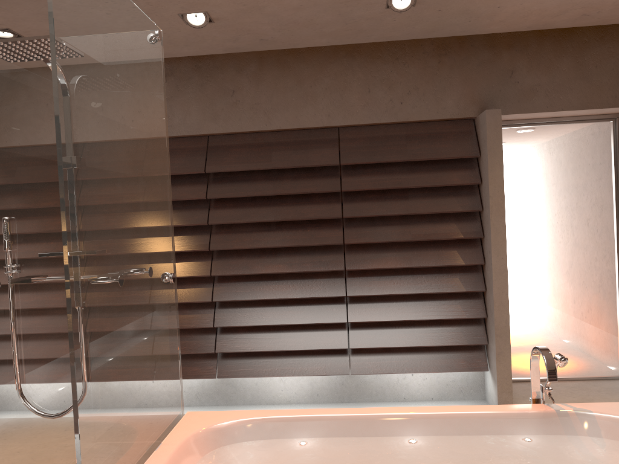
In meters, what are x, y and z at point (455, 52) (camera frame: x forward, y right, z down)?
(3.81, 1.04, -1.27)

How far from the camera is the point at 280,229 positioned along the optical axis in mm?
3935

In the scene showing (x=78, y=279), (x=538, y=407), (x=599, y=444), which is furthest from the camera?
(x=538, y=407)

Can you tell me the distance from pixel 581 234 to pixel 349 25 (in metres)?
2.36

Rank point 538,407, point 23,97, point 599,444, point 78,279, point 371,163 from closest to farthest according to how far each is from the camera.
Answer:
point 78,279, point 599,444, point 538,407, point 23,97, point 371,163

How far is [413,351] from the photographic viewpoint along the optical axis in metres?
3.89

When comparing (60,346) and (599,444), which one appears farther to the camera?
(60,346)

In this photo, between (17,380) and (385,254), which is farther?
(385,254)

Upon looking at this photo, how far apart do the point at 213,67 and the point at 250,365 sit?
2.21 meters

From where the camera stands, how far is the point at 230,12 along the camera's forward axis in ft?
9.77

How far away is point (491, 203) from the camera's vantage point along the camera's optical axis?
3.58 m

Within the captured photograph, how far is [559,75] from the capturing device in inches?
148

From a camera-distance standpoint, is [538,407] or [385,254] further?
[385,254]

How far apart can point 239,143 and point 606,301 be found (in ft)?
9.90

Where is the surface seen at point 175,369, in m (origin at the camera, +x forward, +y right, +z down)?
(2.31, -0.58, 0.59)

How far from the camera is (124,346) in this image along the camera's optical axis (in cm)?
182

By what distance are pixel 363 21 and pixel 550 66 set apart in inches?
58.4

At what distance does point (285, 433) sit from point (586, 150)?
3171 millimetres

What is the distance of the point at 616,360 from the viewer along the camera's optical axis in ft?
13.3

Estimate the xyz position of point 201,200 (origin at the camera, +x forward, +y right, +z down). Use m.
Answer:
(4.01, -0.81, -0.23)

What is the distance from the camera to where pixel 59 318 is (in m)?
2.43

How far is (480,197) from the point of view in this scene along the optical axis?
12.5 feet

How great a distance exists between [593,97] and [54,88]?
3558mm
